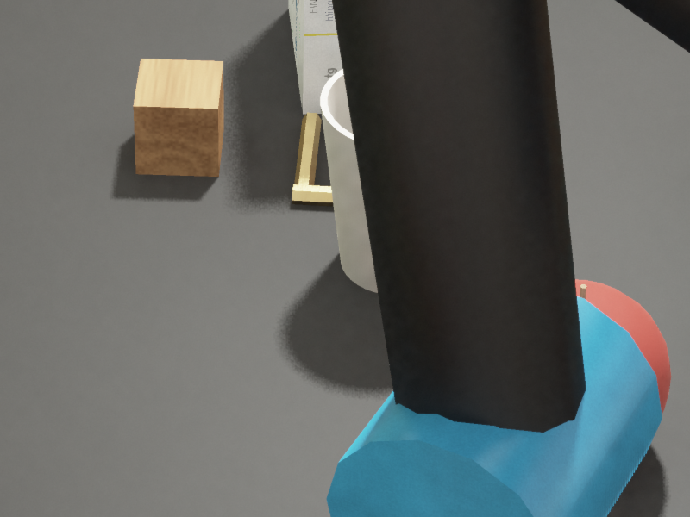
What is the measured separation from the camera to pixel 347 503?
792mm

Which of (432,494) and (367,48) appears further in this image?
(432,494)

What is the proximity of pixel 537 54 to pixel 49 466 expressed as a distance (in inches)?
14.26

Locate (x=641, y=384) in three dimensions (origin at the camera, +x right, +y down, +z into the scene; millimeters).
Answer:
(99, 42, 811)

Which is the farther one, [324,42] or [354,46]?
[324,42]

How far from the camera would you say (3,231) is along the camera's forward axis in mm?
1108

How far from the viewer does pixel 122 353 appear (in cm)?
104.4

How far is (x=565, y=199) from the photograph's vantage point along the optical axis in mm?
747

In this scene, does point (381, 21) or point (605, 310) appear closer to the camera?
point (381, 21)

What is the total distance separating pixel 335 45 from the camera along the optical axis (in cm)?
116.1

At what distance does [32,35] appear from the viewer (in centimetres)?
123.5

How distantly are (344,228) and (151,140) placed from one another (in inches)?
4.70

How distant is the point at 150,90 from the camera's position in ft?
3.709

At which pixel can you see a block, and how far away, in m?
[178,117], 1.123 m

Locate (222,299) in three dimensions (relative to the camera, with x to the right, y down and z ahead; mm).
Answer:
(-54, 18, 1074)

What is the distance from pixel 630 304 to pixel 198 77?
0.269 meters

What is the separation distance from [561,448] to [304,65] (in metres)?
0.432

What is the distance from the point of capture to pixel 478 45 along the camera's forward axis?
69.0 centimetres
